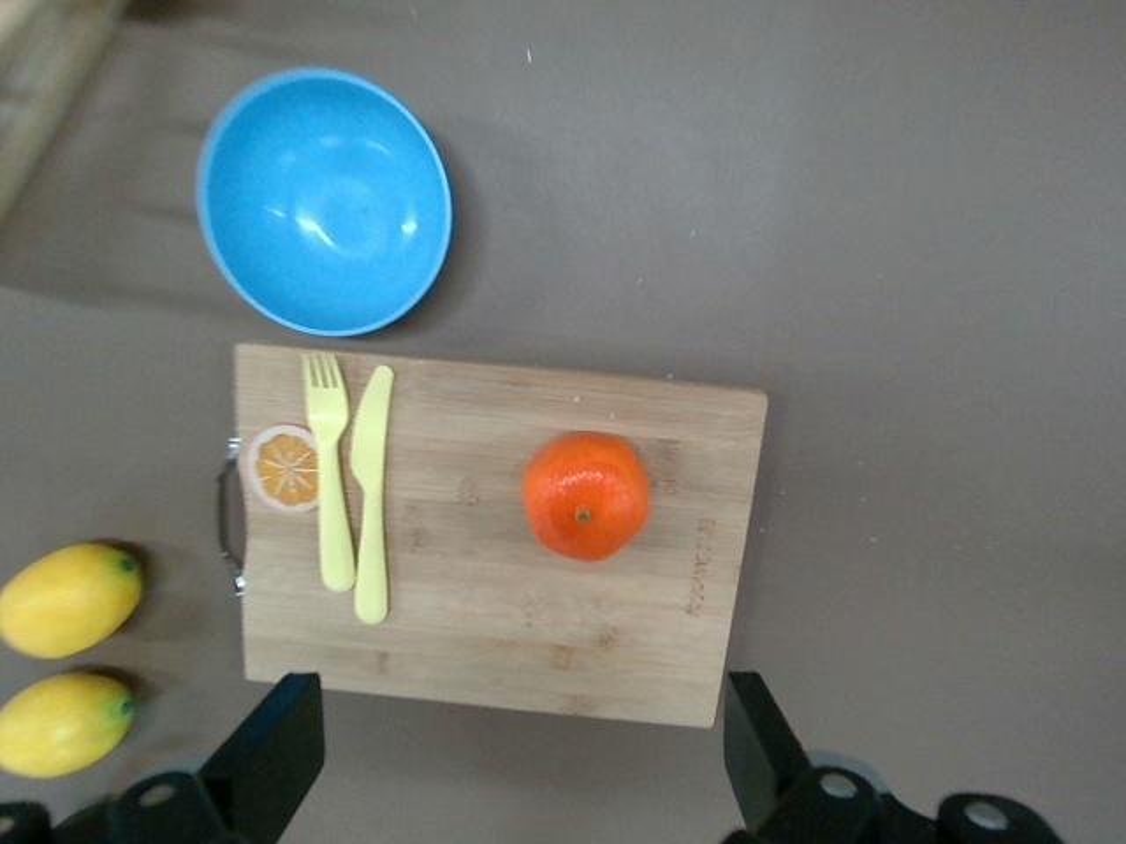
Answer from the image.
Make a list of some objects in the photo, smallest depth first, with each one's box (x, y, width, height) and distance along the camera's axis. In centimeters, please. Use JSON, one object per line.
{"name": "orange tangerine", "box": [523, 431, 126, 132], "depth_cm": 37.3}
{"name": "blue bowl", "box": [195, 69, 257, 267], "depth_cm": 39.2}
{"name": "yellow fork", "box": [303, 353, 52, 240], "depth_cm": 41.7}
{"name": "yellow lemon", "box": [0, 543, 143, 115], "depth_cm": 42.1}
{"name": "yellow knife", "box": [350, 366, 44, 258], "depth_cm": 42.7}
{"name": "orange slice", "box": [245, 424, 73, 89], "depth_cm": 43.0}
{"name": "yellow lemon", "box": [0, 672, 134, 107], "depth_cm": 44.3}
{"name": "wooden cutting board", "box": [236, 345, 531, 381], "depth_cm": 45.6}

